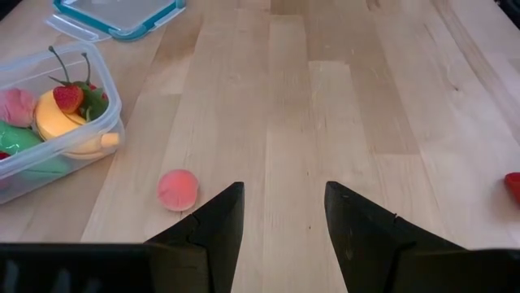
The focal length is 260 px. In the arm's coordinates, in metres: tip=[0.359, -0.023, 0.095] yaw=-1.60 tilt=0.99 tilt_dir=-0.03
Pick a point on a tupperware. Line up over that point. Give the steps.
Tupperware: at (49, 161)
Spot straight below the gripper: (278, 259)
Offset right in the image ≈ -0.179 m
Offset up in the image ≈ 0.066 m
Image right, in the arm's axes = (cos(yaw), sin(yaw)) = (cos(-1.60), sin(-1.60)) = (-0.029, -1.000)
Image up, in the arm's axes = (-sin(yaw), cos(yaw)) = (1.000, -0.029)
Move = offset right × image right + offset up × image up = -0.179 × (-0.029, -1.000) + 0.066 × (1.000, -0.029) = (0.071, 0.177) m
New position = tip + move = (0.359, -0.023) + (0.071, 0.177) = (0.430, 0.154) m
Distance to move = √(0.071² + 0.177²) = 0.191 m
Lined up to begin with (within 0.02 m)? 0.191 ≥ 0.02, so no
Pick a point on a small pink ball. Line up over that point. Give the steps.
Small pink ball: at (177, 187)
Spot straight below the gripper: (278, 259)
Offset right in the image ≈ -0.075 m
Offset up in the image ≈ 0.047 m
Image right, in the arm's axes = (cos(yaw), sin(yaw)) = (cos(-1.60), sin(-1.60)) = (-0.029, -1.000)
Image up, in the arm's axes = (-sin(yaw), cos(yaw)) = (1.000, -0.029)
Move = offset right × image right + offset up × image up = -0.075 × (-0.029, -1.000) + 0.047 × (1.000, -0.029) = (0.049, 0.074) m
New position = tip + move = (0.359, -0.023) + (0.049, 0.074) = (0.408, 0.051) m
Distance to move = √(0.049² + 0.074²) = 0.089 m
Lined up to begin with (within 0.02 m)? 0.089 ≥ 0.02, so no
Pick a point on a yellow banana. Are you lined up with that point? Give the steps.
Yellow banana: at (57, 122)
Spot straight below the gripper: (278, 259)
Offset right in the image ≈ -0.186 m
Offset up in the image ≈ 0.102 m
Image right, in the arm's axes = (cos(yaw), sin(yaw)) = (cos(-1.60), sin(-1.60)) = (-0.029, -1.000)
Image up, in the arm's axes = (-sin(yaw), cos(yaw)) = (1.000, -0.029)
Move = offset right × image right + offset up × image up = -0.186 × (-0.029, -1.000) + 0.102 × (1.000, -0.029) = (0.107, 0.183) m
New position = tip + move = (0.359, -0.023) + (0.107, 0.183) = (0.466, 0.160) m
Distance to move = √(0.107² + 0.183²) = 0.212 m
Lined up (within 0.02 m)? 0.212 ≥ 0.02, so no
